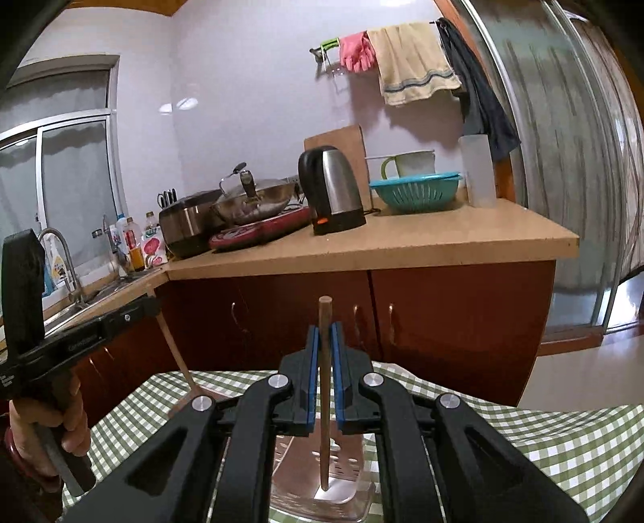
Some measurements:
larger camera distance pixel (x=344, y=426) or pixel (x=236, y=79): Pixel (x=236, y=79)
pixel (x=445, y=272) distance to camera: 388 mm
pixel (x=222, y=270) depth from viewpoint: 603 mm
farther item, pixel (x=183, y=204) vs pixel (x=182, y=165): Pixel (x=182, y=165)
